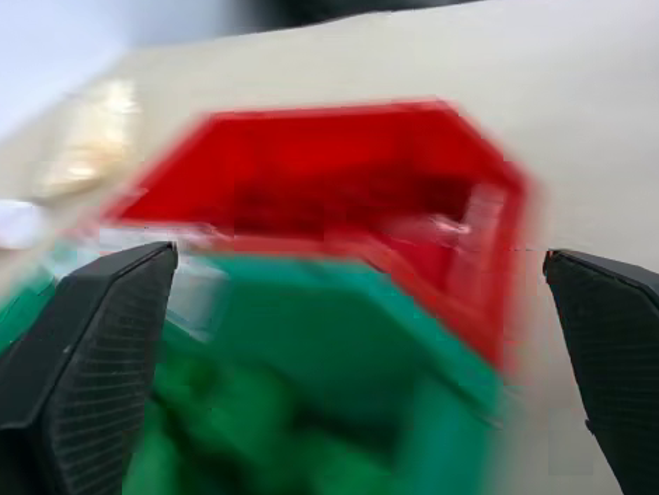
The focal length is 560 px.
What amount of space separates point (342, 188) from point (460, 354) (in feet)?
0.517

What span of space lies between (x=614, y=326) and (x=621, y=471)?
2.0 centimetres

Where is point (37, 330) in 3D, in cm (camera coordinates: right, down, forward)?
(-3.5, 1.0, 6.6)

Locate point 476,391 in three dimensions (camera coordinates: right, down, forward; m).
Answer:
(0.046, 0.045, 0.175)

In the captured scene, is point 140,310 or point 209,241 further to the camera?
point 209,241

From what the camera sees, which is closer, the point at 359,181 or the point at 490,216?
the point at 490,216

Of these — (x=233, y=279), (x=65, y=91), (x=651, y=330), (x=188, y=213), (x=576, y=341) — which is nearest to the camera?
(x=651, y=330)

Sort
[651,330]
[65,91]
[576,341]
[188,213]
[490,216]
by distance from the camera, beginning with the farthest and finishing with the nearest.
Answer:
[65,91] > [188,213] > [490,216] > [576,341] > [651,330]

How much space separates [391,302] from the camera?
17.4 cm

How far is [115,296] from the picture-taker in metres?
0.074

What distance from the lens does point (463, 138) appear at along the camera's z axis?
273mm

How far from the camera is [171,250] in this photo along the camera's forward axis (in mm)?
100

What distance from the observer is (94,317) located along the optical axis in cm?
6.8

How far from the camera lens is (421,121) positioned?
0.912 ft

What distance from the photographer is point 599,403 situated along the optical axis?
85 mm

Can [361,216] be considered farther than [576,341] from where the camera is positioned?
Yes

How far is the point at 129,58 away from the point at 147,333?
77.3 centimetres

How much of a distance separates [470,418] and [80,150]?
49.3cm

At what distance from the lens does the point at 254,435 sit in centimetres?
20.0

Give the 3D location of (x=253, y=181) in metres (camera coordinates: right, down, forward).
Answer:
(-0.047, -0.040, 0.337)

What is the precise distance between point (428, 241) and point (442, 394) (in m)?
0.103

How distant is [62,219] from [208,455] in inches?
12.04

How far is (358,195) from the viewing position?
1.025ft
